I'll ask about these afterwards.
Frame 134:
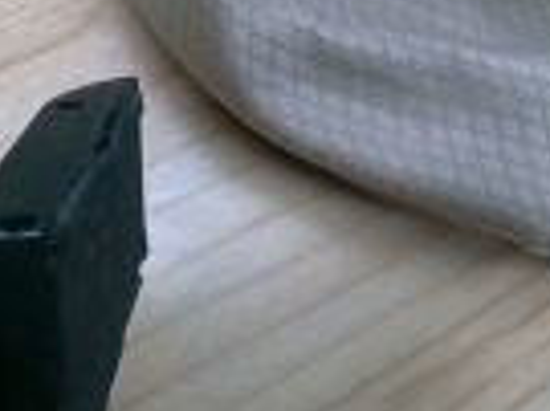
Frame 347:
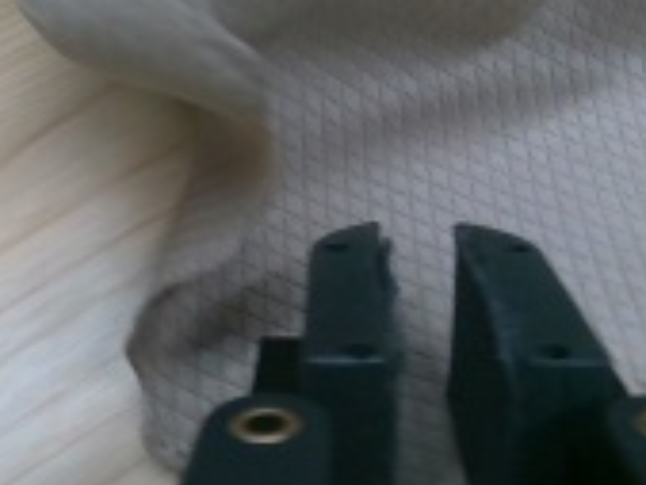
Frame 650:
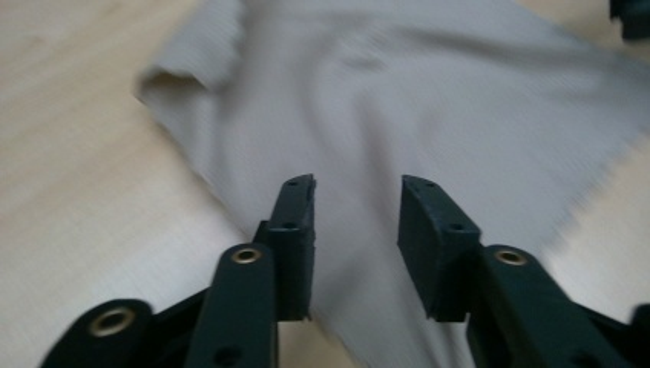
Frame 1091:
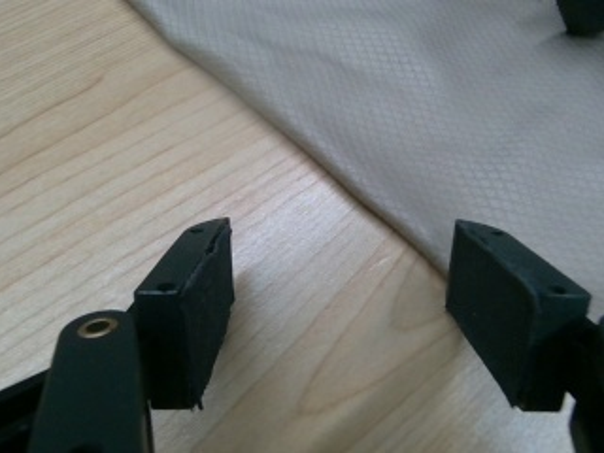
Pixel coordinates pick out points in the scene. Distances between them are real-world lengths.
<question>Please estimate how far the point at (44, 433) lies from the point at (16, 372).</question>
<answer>Around 6.6 cm.</answer>
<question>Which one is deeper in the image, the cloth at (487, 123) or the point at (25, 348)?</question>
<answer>Looks like the cloth at (487, 123).</answer>
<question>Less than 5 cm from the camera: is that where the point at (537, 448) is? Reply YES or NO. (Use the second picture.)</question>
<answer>NO</answer>
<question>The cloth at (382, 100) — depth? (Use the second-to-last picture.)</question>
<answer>It's 17.9 cm away.</answer>
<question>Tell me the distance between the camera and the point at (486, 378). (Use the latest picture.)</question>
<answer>9.7 cm.</answer>
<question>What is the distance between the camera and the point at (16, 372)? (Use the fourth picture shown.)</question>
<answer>The depth is 9.8 cm.</answer>
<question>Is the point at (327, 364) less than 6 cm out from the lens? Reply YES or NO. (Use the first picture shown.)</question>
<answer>NO</answer>
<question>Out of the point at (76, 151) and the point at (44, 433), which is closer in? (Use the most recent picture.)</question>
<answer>The point at (44, 433) sits closer.</answer>
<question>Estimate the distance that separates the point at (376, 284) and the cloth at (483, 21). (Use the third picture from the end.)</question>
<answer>Roughly 4.7 cm in a straight line.</answer>
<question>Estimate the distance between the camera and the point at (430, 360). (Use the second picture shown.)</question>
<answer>Close to 9.6 cm.</answer>
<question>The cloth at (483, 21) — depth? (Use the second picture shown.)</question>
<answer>Close to 11.2 cm.</answer>
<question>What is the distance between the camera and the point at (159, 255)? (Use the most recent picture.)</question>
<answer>About 11.3 cm from the camera.</answer>
